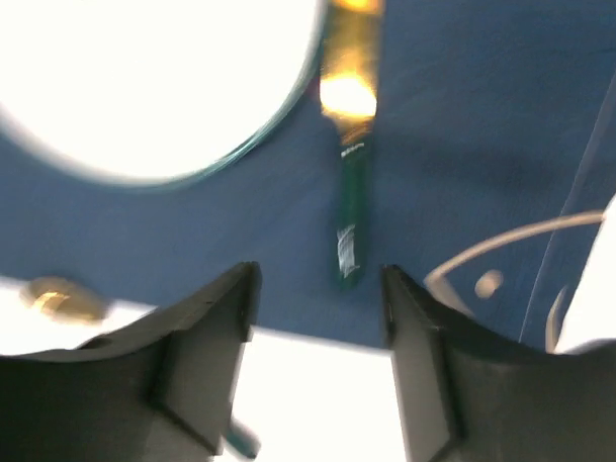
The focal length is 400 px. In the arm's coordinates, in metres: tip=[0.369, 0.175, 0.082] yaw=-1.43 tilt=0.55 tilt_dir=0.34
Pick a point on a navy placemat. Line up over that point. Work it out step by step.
Navy placemat: pixel (498, 85)
Going straight down, the gripper lands at: (337, 216)
Error right in the picture ≈ 0.074 m
Error up in the picture ≈ 0.067 m
Picture right, in the arm's axes = (cos(yaw), sin(yaw)) = (cos(-1.43), sin(-1.43)) = (0.140, -0.990)
Picture up, in the arm's axes = (-sin(yaw), cos(yaw)) = (0.990, 0.140)
Move = error right × picture right + error up × picture up = 0.074 × (0.140, -0.990) + 0.067 × (0.990, 0.140) = (0.077, -0.064) m
Target = tip + move = (0.369, 0.175) + (0.077, -0.064) = (0.446, 0.111) m
Length of the move = √(0.077² + (-0.064)²) = 0.100 m
Lined up before the move (within 0.02 m)? 0.100 ≥ 0.02, so no
